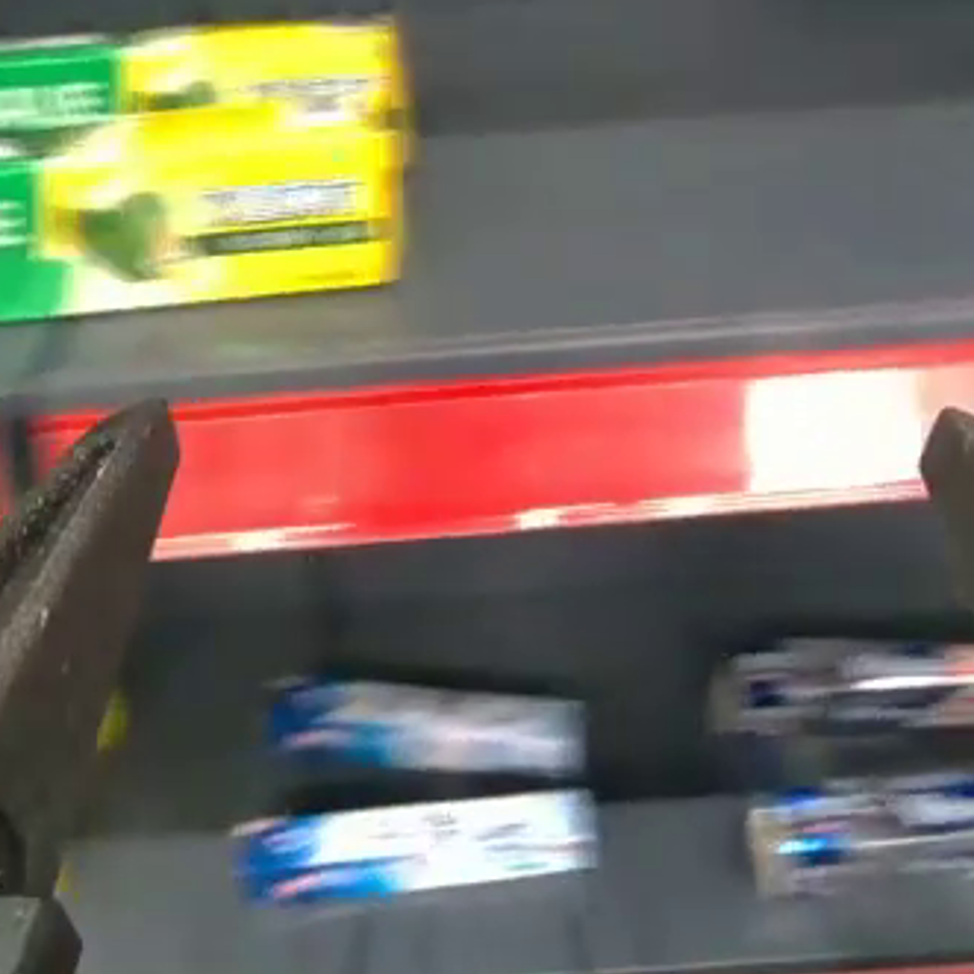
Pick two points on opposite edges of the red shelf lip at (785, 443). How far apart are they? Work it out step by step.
True size ≈ 4.1 cm
Edges: (779, 358), (791, 507)
Size in pixels = √((791 - 779)² + (507 - 358)²) = 149 px
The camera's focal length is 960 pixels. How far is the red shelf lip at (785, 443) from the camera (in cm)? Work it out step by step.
Distance from the camera = focal length · true size / size in pixels = 960 · 4.1 / 149 = 26.4 cm
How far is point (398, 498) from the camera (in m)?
0.255
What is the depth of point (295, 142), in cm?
26.0
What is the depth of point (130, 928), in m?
0.543
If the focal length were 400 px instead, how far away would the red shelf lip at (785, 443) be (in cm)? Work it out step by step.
Distance from the camera = focal length · true size / size in pixels = 400 · 4.1 / 149 = 11.0 cm
